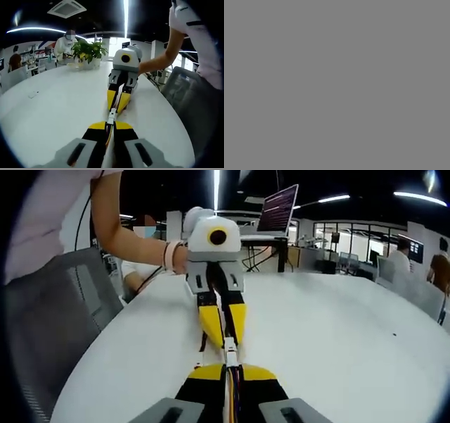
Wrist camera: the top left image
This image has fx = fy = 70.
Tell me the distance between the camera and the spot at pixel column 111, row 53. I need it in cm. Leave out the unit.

514.9

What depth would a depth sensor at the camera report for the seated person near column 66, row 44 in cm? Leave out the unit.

110.4

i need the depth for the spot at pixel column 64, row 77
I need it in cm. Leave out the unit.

43.2

